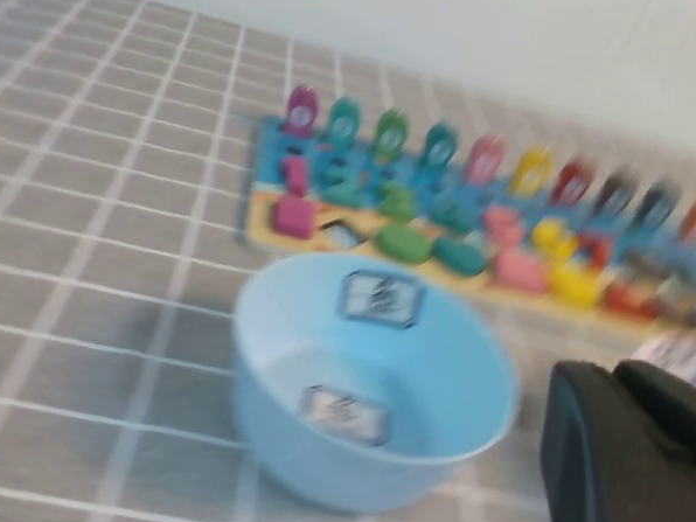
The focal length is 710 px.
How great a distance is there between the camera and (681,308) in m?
0.496

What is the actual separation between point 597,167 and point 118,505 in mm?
597

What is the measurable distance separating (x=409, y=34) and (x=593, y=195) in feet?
0.891

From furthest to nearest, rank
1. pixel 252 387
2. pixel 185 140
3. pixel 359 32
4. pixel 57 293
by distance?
pixel 359 32, pixel 185 140, pixel 57 293, pixel 252 387

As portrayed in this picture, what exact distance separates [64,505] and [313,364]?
5.11 inches

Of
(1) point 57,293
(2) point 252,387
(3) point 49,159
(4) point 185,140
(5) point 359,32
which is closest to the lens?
(2) point 252,387

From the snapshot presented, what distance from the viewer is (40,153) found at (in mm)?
419

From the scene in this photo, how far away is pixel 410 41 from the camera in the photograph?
2.521 feet

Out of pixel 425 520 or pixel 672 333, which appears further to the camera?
pixel 672 333

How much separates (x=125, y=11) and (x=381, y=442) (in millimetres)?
536

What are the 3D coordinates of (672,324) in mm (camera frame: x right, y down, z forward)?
(215, 42, 477)

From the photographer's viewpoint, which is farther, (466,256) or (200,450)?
(466,256)

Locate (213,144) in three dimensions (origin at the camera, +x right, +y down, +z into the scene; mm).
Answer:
(-94, -82, 497)

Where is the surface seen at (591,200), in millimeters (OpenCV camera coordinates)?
(212, -53, 624)

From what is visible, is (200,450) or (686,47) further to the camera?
(686,47)

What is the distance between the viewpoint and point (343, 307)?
1.131 feet

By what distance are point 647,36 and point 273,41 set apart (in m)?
0.405

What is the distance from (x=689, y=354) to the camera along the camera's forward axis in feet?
1.252

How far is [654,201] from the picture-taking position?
598 mm

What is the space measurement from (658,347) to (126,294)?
276mm

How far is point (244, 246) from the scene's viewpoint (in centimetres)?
40.4

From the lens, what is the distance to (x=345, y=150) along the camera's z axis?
21.52 inches

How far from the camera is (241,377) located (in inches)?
10.81
